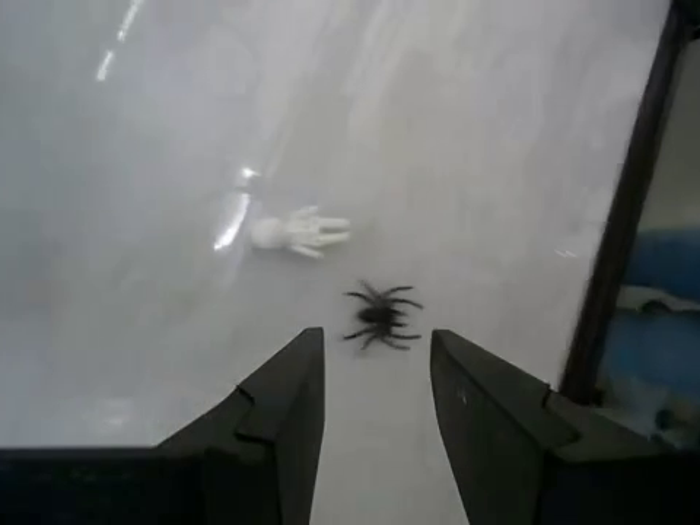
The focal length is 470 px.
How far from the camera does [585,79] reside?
228 millimetres

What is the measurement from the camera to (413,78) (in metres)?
0.195

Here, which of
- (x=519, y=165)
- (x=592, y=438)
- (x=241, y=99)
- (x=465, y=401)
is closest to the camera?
(x=592, y=438)

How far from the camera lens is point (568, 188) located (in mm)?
227

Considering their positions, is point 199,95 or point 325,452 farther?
point 325,452

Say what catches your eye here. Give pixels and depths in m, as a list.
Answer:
- black spider [381, 315]: 0.192 m

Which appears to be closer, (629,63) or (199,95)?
(199,95)

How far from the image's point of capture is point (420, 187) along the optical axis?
19.7 centimetres

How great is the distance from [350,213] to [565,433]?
0.134 m

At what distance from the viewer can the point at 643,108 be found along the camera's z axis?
242mm

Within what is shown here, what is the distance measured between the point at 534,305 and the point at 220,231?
5.71 inches

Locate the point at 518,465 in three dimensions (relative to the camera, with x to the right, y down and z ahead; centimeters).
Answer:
(2.4, 2.9, 6.7)

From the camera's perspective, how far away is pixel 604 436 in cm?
6.2

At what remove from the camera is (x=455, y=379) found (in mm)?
88

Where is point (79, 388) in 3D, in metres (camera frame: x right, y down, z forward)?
(-0.089, 0.042, 0.152)

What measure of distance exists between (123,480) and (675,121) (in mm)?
301

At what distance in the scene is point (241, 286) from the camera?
17.1 centimetres

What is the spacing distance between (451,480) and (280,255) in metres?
0.125
